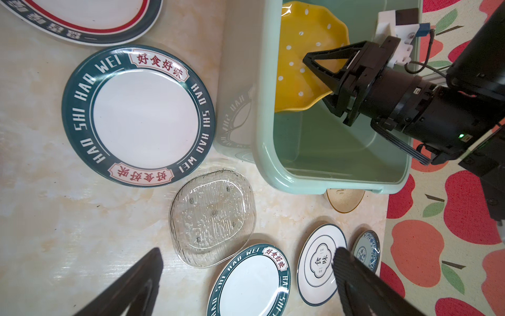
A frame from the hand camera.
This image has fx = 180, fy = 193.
[INFO] the green-rimmed plate located at (x=139, y=114) left-right relation to gripper: left
[INFO] the green-rimmed plate located at (x=139, y=114) offset from fingertips along pointing direction (centimetres): 18.9
